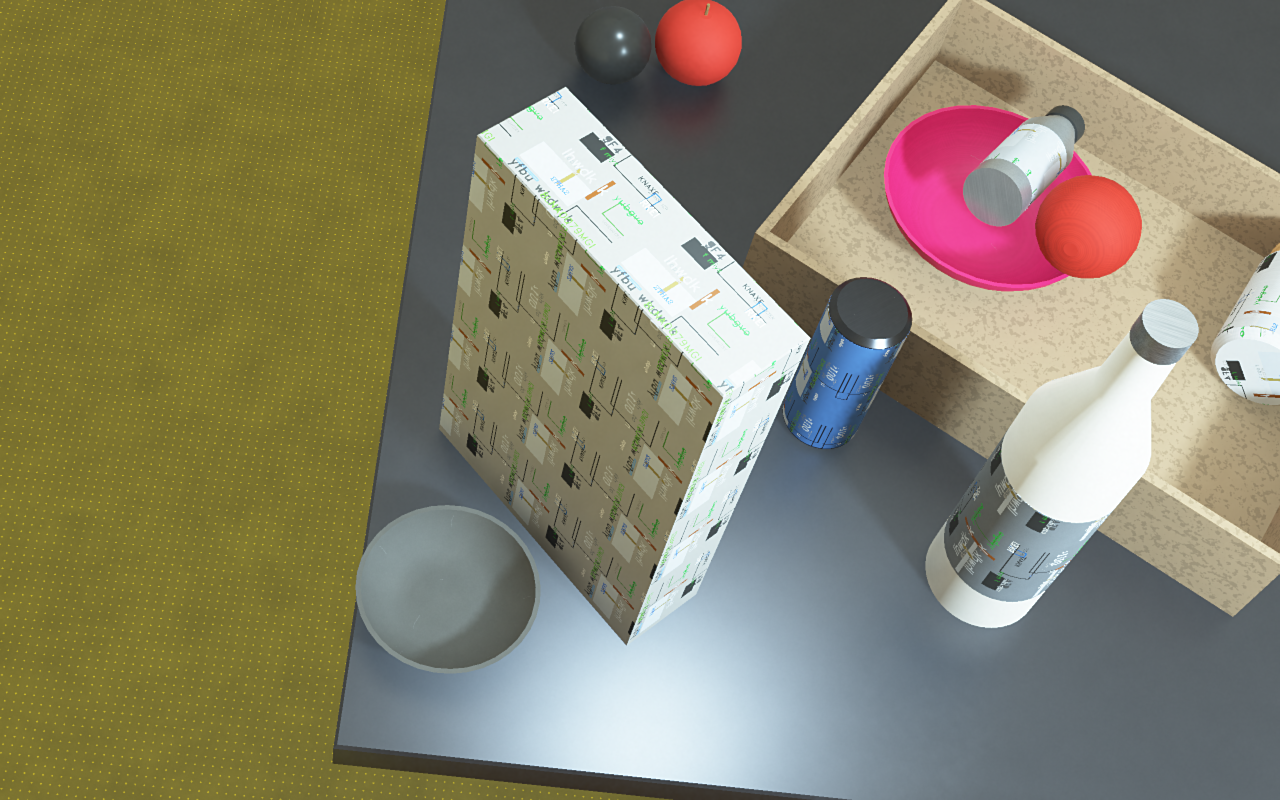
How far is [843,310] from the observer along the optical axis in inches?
42.93

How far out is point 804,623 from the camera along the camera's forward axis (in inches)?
44.36

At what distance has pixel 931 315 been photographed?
4.148 ft

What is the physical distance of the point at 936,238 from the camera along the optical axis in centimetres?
129.6

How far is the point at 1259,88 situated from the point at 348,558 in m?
1.173

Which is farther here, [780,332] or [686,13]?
[686,13]

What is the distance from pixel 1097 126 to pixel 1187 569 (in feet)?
1.193

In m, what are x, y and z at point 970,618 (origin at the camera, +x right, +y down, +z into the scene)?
(0.212, 0.140, 1.140)

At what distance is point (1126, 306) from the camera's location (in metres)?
1.297

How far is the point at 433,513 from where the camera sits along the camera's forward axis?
3.599 ft

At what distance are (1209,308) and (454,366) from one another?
1.904ft

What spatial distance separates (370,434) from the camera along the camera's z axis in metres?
2.208

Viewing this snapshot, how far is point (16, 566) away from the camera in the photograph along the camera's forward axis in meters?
2.046

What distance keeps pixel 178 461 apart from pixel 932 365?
1231mm

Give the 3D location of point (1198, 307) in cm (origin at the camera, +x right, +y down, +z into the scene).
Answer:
(41.1, -6.8, 130.7)

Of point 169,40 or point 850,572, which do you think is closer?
point 850,572

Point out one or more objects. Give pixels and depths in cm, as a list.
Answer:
- bottle [1055, 476]: 98.9 cm
- box [607, 362]: 91.9 cm

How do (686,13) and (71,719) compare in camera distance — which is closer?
(686,13)
